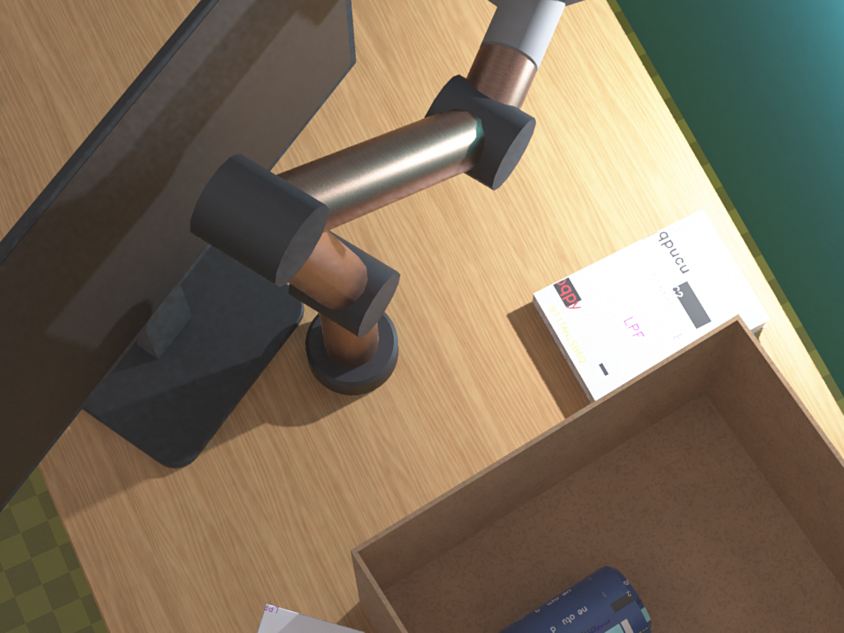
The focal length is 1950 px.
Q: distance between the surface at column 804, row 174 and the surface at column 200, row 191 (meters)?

1.00 meters

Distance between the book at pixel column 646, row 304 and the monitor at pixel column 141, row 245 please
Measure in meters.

0.53 meters

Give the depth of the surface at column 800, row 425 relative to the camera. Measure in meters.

1.71 meters

